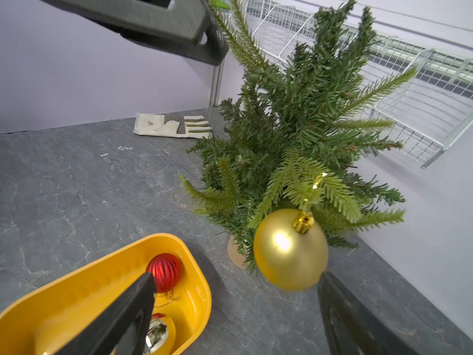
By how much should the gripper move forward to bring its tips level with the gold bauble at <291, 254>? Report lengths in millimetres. 34 mm
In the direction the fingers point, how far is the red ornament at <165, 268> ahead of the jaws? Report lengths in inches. 6.3 in
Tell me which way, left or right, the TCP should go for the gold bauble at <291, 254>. right
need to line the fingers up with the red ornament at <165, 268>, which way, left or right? left
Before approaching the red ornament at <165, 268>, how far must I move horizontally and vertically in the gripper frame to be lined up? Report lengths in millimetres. 114 mm to the left, 184 mm down
